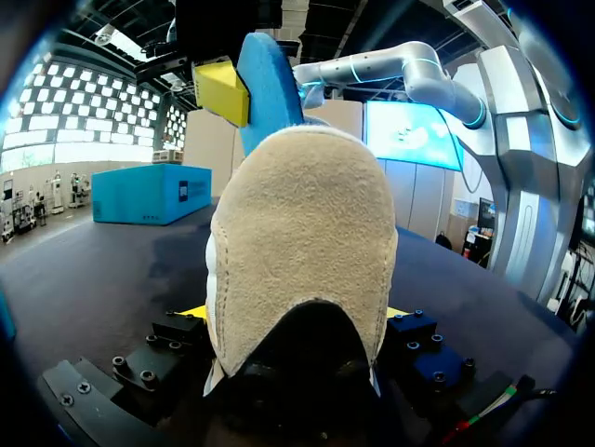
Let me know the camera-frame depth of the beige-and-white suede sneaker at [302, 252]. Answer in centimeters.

Its depth is about 6.2 cm.

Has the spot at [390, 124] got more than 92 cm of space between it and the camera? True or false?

true

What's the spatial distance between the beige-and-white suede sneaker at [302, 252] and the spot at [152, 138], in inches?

About 262.8 in, straight-line.

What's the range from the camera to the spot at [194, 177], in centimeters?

It's about 52.9 cm away.

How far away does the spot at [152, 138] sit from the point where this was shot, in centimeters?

Close to 431.7 cm.

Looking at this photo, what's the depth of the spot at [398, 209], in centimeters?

229.1 cm from the camera.

